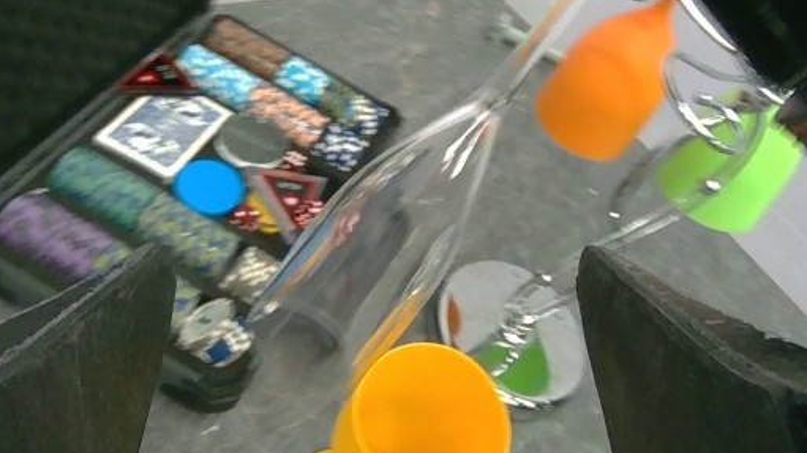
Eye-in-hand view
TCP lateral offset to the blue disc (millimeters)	left: 133
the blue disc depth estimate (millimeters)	517
